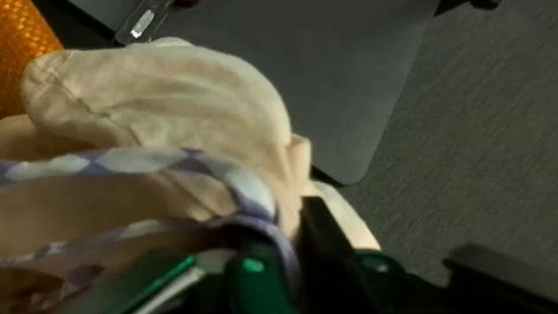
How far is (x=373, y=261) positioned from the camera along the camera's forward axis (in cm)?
13.5

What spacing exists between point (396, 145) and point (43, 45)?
1223 millimetres

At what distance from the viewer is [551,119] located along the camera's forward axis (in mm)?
1715

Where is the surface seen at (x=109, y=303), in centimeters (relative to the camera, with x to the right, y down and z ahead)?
(-3.0, 2.6, 10.9)

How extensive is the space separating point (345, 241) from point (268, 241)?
17 mm

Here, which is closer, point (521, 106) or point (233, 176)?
point (233, 176)

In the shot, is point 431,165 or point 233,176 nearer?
point 233,176

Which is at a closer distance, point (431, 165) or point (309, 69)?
point (309, 69)

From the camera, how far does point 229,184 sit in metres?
0.151

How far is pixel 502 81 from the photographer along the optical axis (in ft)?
5.458

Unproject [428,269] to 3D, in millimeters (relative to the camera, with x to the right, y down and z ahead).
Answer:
(320, 248, 1451)

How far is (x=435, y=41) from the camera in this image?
62.64 inches

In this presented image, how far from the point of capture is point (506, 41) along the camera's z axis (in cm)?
169.3

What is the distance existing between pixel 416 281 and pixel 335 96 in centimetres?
32.2

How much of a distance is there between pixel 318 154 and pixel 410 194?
1076mm

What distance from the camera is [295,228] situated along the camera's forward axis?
15.8 centimetres

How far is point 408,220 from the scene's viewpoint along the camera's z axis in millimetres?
1454
